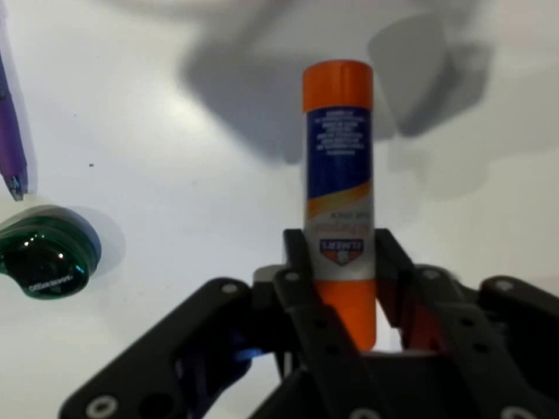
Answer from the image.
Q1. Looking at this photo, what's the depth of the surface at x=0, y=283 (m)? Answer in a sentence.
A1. Seen from the camera, the surface at x=0, y=283 lies at a depth of 0.261 m.

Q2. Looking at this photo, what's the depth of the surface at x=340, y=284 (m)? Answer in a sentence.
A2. Seen from the camera, the surface at x=340, y=284 lies at a depth of 0.152 m.

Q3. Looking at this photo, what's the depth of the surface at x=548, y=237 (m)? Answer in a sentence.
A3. Seen from the camera, the surface at x=548, y=237 lies at a depth of 0.281 m.

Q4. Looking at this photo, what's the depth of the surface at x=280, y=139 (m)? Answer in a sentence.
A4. Seen from the camera, the surface at x=280, y=139 lies at a depth of 0.237 m.

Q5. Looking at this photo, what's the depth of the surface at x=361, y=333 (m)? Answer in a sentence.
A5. Seen from the camera, the surface at x=361, y=333 lies at a depth of 0.155 m.

